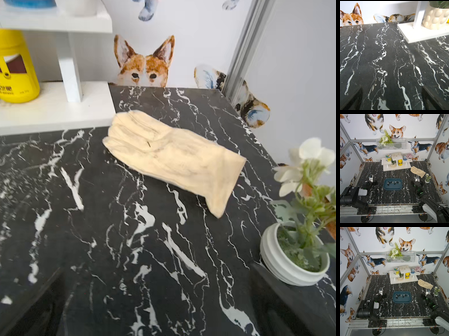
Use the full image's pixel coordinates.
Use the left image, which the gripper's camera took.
Measured from the fingertips, the glove at [173, 159] is 24 centimetres away.
